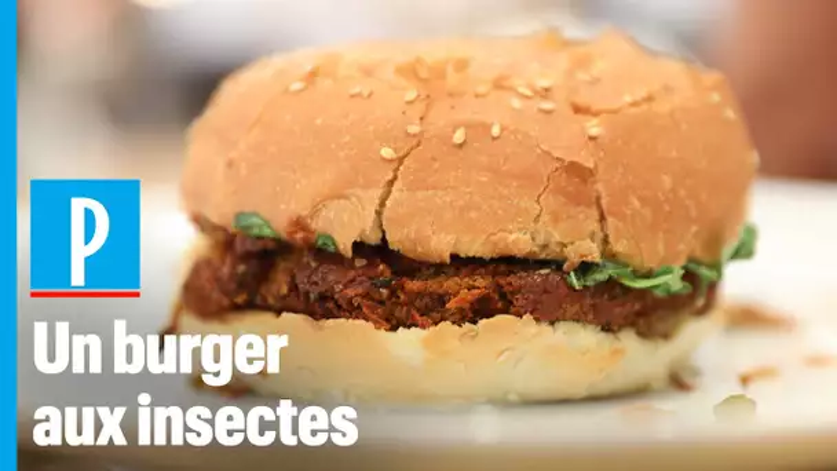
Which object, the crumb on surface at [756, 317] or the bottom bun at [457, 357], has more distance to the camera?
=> the crumb on surface
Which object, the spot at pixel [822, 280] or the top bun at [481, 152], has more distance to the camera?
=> the spot at pixel [822, 280]
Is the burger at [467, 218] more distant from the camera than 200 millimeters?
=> yep
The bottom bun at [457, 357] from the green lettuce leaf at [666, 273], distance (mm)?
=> 43 millimeters
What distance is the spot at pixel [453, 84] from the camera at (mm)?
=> 283 millimeters
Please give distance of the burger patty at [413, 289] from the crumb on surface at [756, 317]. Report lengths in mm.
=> 115 millimeters
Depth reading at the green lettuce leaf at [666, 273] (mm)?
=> 281 millimeters
